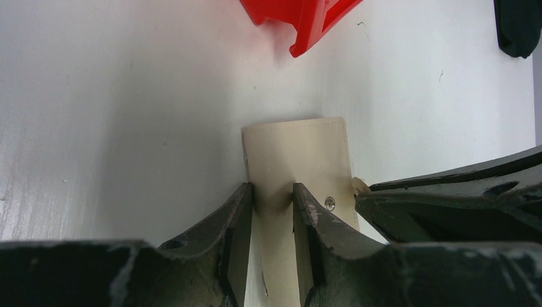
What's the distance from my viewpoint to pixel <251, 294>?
Pixel <251, 294> sits about 6.0 in away.

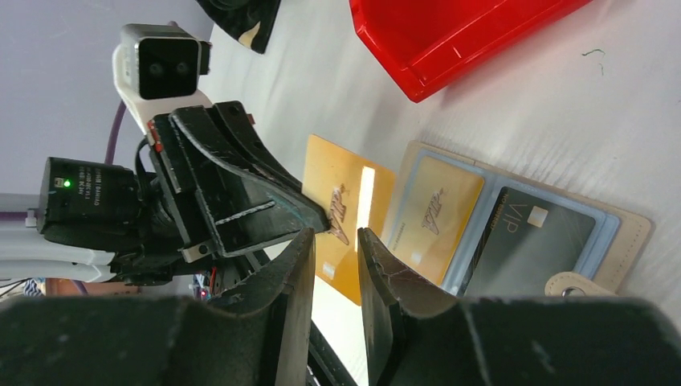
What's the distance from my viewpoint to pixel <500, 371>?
Pixel <500, 371> sits about 1.2 in away.

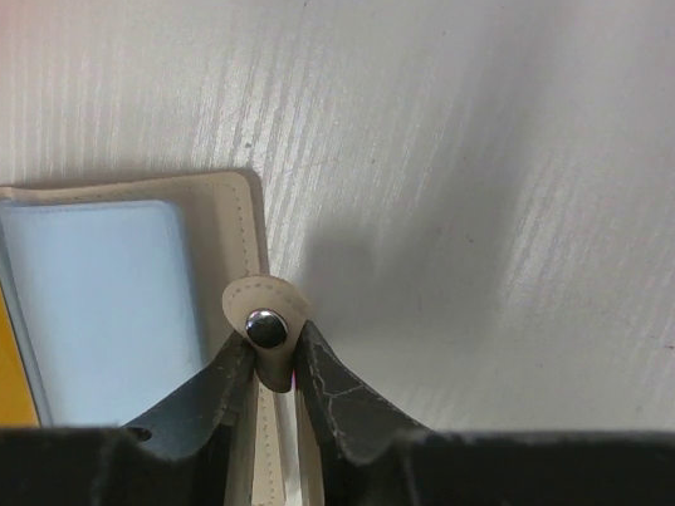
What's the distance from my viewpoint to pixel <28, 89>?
Pixel <28, 89> sits about 5.8 in away.

